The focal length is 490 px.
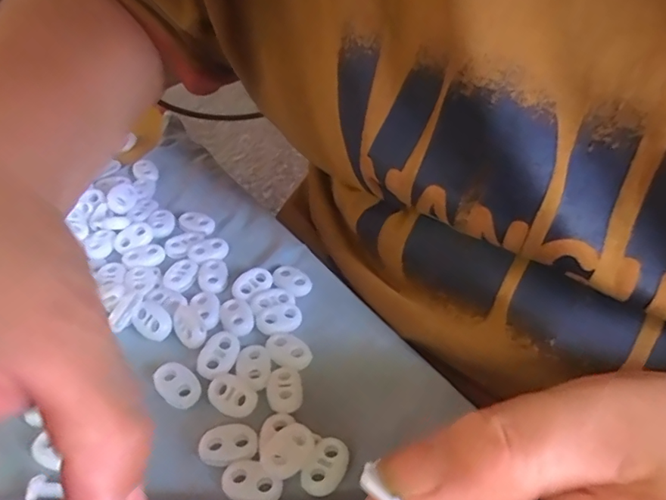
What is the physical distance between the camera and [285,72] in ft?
0.845

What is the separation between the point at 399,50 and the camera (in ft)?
0.631

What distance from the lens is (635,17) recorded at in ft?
0.570

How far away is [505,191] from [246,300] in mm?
132

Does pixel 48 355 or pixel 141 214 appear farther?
pixel 141 214

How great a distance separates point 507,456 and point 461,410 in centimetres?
8.8

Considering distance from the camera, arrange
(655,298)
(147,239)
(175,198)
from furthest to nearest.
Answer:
(175,198) > (147,239) > (655,298)

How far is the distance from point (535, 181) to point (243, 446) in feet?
0.480

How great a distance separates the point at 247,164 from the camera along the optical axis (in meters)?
1.338

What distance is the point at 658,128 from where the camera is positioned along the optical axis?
169 mm

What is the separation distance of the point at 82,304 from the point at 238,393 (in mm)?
98

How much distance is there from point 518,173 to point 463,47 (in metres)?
0.048

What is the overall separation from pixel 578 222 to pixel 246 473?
15.1 centimetres

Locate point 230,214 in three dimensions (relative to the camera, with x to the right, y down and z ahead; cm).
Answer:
(-6.3, -2.2, 30.2)

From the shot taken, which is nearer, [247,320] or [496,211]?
[496,211]

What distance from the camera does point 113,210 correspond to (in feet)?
0.956

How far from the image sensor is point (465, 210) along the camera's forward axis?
194 mm

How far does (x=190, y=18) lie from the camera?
0.820 ft

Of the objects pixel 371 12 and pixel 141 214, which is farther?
pixel 141 214

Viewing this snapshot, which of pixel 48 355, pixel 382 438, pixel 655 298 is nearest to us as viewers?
pixel 48 355

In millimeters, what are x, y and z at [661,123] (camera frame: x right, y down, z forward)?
(111, -43, 169)

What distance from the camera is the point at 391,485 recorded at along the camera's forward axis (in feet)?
0.396

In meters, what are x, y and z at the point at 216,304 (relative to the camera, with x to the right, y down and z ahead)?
(-0.057, 0.027, 0.242)
